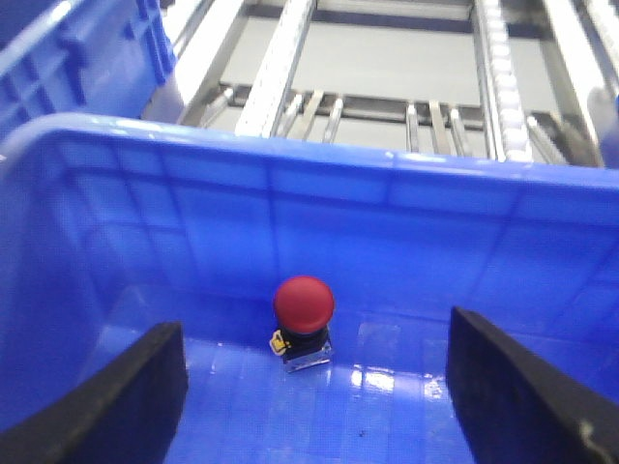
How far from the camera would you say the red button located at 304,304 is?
Maybe 29 centimeters.

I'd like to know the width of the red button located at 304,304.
Around 4 centimeters across.

